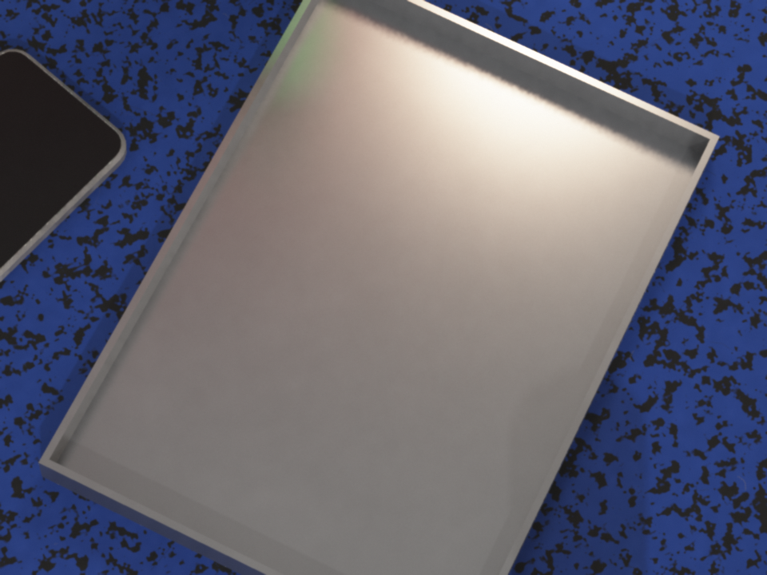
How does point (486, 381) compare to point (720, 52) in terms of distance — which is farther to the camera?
point (720, 52)

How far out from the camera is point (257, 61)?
1076mm

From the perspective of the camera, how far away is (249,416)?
3.323ft

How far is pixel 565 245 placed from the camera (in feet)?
3.441

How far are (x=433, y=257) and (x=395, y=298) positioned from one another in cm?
2.5

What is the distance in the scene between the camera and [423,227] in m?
1.048

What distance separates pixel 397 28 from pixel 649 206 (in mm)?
136

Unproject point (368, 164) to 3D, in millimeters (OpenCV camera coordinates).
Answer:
(-6, -53, 1058)

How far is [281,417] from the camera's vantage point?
101.3 centimetres

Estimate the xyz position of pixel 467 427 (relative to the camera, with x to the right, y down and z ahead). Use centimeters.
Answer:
(3.5, 5.8, 101.6)

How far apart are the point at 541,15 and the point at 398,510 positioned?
0.238m

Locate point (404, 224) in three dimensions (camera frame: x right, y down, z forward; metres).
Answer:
(0.009, -0.027, 1.048)

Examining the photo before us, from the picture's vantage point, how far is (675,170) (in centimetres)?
106.5

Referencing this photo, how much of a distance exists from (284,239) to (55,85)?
120 mm

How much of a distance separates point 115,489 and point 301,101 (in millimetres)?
191

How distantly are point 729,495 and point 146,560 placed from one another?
24.0 centimetres

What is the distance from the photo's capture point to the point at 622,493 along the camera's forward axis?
1.013m

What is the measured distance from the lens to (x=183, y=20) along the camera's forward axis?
1082 millimetres

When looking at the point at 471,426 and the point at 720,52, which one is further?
the point at 720,52

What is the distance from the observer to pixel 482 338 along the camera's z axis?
1031mm
